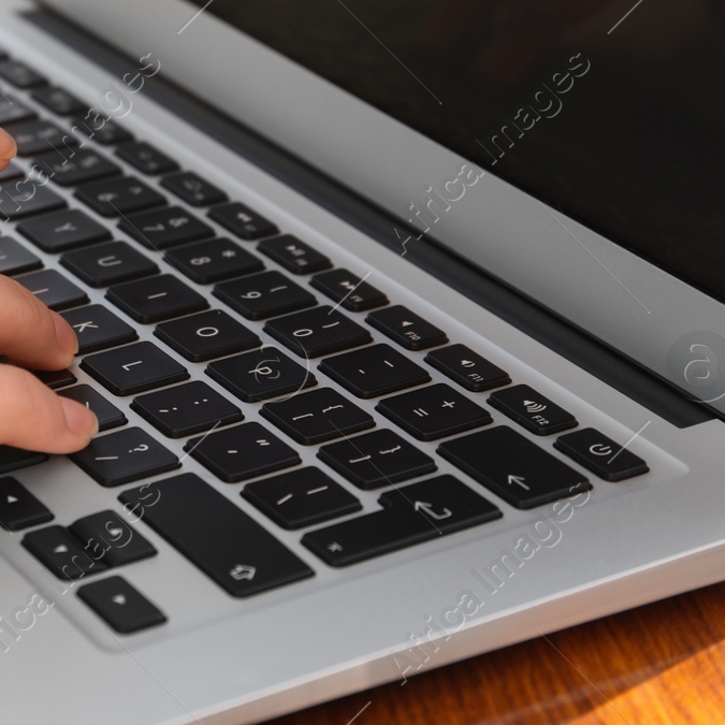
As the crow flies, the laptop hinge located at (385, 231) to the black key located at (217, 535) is 11.8 centimetres.
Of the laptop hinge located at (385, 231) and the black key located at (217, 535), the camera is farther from the laptop hinge.
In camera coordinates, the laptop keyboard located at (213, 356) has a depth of 46.3 centimetres.
